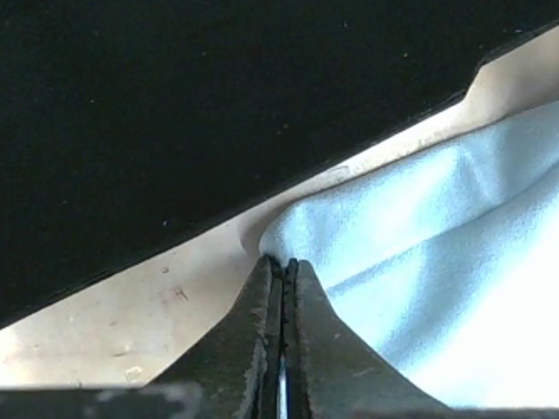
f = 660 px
Q1. please estimate depth for the point at (x=167, y=67)
A rough figure will do. Don't use digits.
A1. fourteen centimetres

Q2. please estimate depth for the point at (x=125, y=153)
A rough figure will do. Don't use digits.
A2. thirteen centimetres

Q3. please estimate depth for the point at (x=370, y=233)
A rough figure will do. Don't use digits.
A3. fifteen centimetres

Q4. please estimate depth for the point at (x=353, y=176)
A rough figure will do. Don't use digits.
A4. sixteen centimetres

Q5. please estimate depth for the point at (x=554, y=354)
A rough figure will do. Don't use digits.
A5. seventeen centimetres

Q6. please estimate depth for the point at (x=165, y=195)
A rough figure will do. Don't use digits.
A6. thirteen centimetres

Q7. what depth is the point at (x=415, y=153) at
A rough figure will do. Don't use digits.
A7. sixteen centimetres

Q8. Not the pixel distance, the real one: how far is the point at (x=125, y=153) from the point at (x=353, y=176)? A rough figure will do. Don't use digits.
A8. five centimetres

